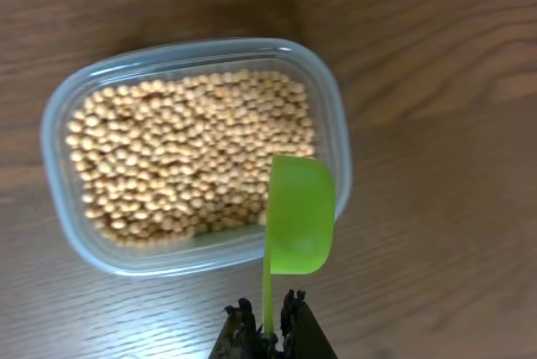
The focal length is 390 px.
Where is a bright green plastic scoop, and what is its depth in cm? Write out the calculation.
Location: (303, 197)
Endpoints: (266, 244), (329, 248)
Size in pixels = √((329 - 266)² + (248 - 244)²) = 63 px
Physical size ≈ 2.1 cm
Depth = focal length · physical size / size in pixels = 390 · 2.1 / 63 = 13.0 cm
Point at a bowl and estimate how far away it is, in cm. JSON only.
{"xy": [218, 249], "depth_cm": 22.1}
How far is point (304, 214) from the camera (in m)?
0.126
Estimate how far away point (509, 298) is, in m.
0.335
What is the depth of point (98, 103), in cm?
20.6
